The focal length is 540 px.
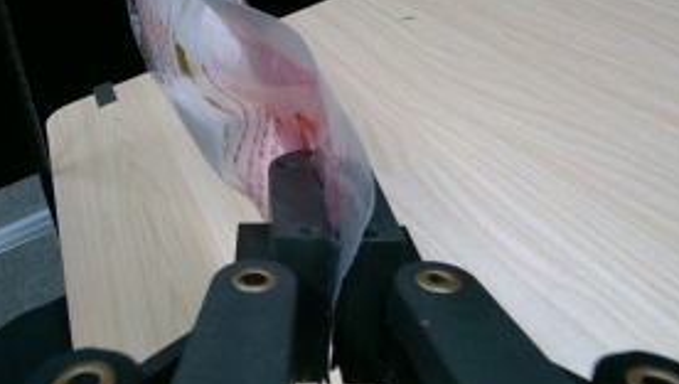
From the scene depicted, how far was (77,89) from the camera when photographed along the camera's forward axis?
1.136 meters

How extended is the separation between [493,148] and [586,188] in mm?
65

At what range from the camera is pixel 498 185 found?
1.193 feet

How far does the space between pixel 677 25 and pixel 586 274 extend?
0.912 ft

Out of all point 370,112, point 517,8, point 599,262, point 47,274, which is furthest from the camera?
point 47,274

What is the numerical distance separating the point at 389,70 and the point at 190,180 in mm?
204

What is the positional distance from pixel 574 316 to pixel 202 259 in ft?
0.713

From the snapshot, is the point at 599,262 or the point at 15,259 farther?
the point at 15,259

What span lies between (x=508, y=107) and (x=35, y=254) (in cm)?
120.2

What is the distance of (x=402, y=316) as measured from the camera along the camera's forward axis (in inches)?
2.85

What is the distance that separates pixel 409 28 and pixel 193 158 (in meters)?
0.253

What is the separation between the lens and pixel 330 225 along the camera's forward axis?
8.7cm

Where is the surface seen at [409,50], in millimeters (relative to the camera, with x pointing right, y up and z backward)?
(64, 132, -502)

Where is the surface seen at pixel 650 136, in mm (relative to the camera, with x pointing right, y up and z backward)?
(202, 37, -376)

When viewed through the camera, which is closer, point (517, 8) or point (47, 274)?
point (517, 8)

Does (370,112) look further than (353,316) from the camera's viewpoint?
Yes

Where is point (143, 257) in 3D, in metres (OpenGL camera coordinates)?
(-0.136, -0.046, -0.360)

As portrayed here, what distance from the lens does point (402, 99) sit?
17.67 inches

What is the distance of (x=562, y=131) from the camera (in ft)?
1.288

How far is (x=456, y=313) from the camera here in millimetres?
69

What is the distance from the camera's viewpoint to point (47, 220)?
4.218 ft

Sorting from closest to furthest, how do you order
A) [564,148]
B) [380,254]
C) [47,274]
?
[380,254] → [564,148] → [47,274]

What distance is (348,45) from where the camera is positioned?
1.733 feet
